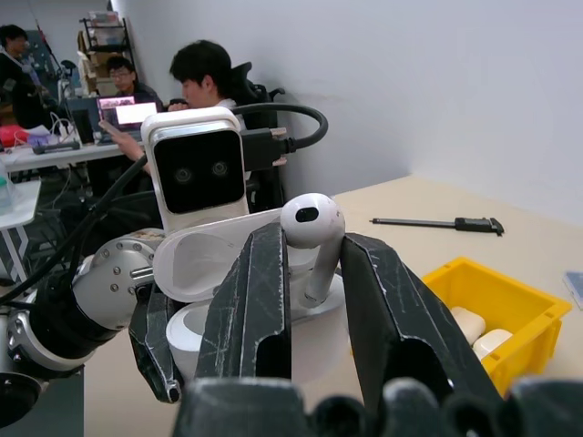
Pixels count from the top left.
> Along the viewing direction, how far away is the earbud at column 312, row 228?
Options: 24.9 cm | 9.2 cm | 15.1 cm
9.2 cm
> What's the length of the vector from the earbud at column 312, row 228 to the spot at pixel column 515, row 320?
Options: 18.9 cm | 9.8 cm | 70.7 cm | 36.6 cm
36.6 cm
> i need the depth for the spot at pixel column 464, row 277
Options: 68.2 cm | 116.5 cm | 198.9 cm | 40.0 cm
40.0 cm
> How far from the spot at pixel column 464, row 277 is the spot at pixel column 205, row 233?
Options: 35.0 cm | 60.9 cm
35.0 cm
> Which is nearest the camera out of the spot at pixel column 515, row 320 and the spot at pixel column 199, row 264?
Options: the spot at pixel column 515, row 320 | the spot at pixel column 199, row 264
the spot at pixel column 199, row 264
> what depth is the spot at pixel column 166, row 360 at
Options: 12.4 cm | 29.3 cm | 19.1 cm
12.4 cm
> Report the depth value at the spot at pixel column 205, row 233.
Options: 14.3 cm | 21.8 cm
14.3 cm
